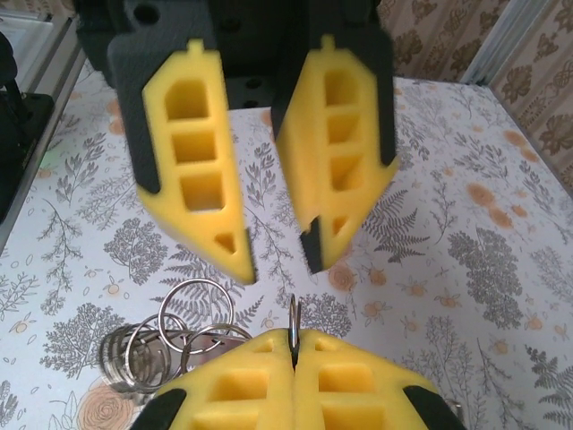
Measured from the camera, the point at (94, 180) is three hundred eighty-one millimetres away.
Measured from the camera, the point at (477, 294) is three hundred seventy-nine millimetres away.
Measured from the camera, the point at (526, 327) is three hundred sixty-four millimetres away.
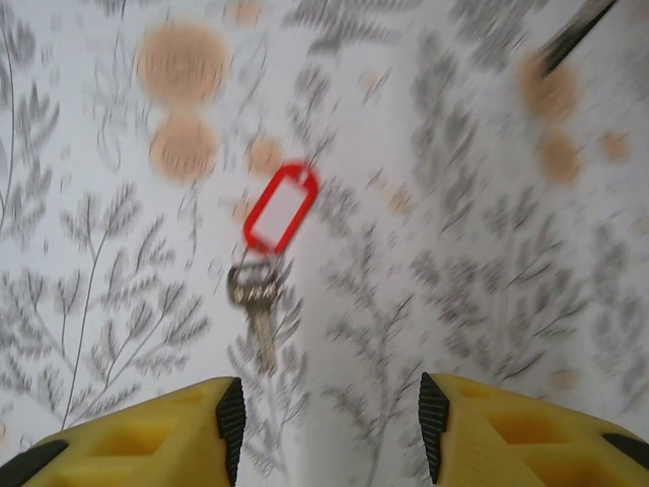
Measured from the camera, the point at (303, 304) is one hundred eighty-eight millimetres away.
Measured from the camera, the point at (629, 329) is two hundred twenty-one millimetres away.
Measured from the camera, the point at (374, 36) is two hundred four millimetres away.
